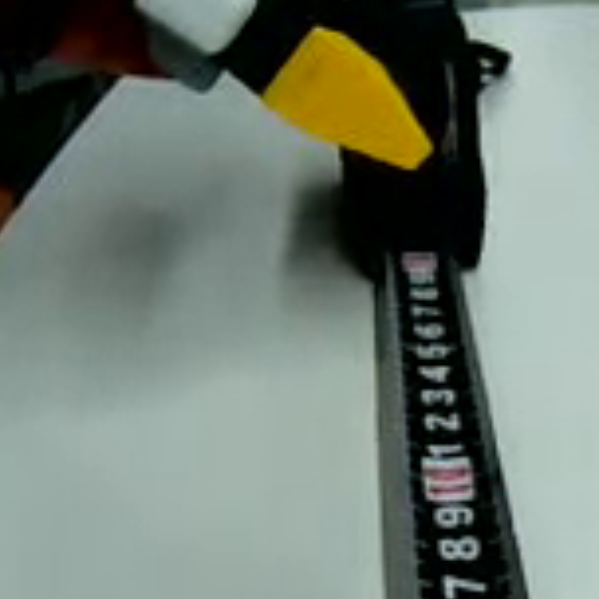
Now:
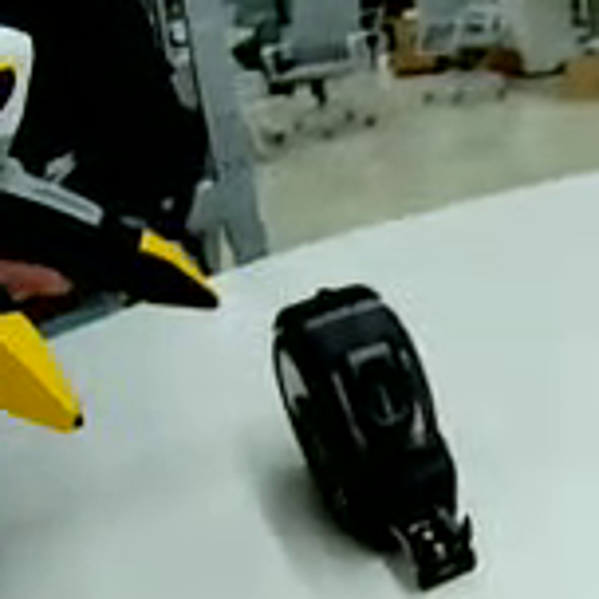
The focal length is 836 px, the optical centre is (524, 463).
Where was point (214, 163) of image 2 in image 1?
out of view
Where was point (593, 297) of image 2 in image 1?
out of view
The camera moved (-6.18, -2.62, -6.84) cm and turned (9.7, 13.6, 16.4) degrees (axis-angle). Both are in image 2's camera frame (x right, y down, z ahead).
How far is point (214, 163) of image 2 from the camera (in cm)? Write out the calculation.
Match in image 1: out of view, so can't triangulate
Estimated depth ≈ 101.4 cm
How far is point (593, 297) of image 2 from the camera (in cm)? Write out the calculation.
Match in image 1: out of view, so can't triangulate
Estimated depth ≈ 48.6 cm
